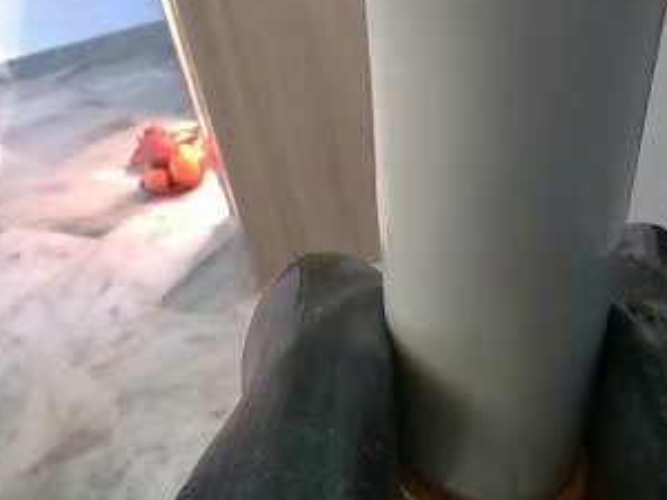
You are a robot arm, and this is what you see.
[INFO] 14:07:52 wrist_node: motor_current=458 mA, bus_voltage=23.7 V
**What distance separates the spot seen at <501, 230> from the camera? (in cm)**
7.0

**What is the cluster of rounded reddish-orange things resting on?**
The pale, marble-like surface

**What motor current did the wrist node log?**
The wrist node logged a motor current of 458 mA.

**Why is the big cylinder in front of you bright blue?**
The cylinder isn't bright blue; it's a pale grey.

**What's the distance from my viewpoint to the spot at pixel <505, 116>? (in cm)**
6.5

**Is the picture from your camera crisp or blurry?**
Rather blurry

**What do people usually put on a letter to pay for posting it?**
A postage stamp

